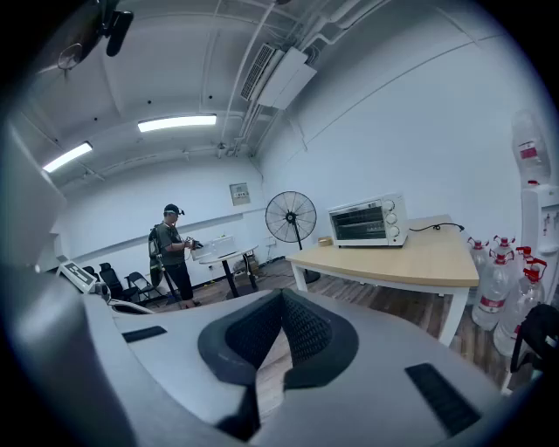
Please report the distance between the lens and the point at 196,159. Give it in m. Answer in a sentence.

The point at 196,159 sits about 2.67 m away.

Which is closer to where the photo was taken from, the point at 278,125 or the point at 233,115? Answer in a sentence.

That would be the point at 233,115.

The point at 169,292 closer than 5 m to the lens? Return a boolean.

True

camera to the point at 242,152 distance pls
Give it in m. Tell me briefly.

Roughly 3.18 m from the viewpoint.

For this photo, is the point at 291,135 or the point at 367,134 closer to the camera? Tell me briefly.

Should be the point at 367,134.

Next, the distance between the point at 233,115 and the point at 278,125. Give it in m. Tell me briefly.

Approximately 0.92 m.

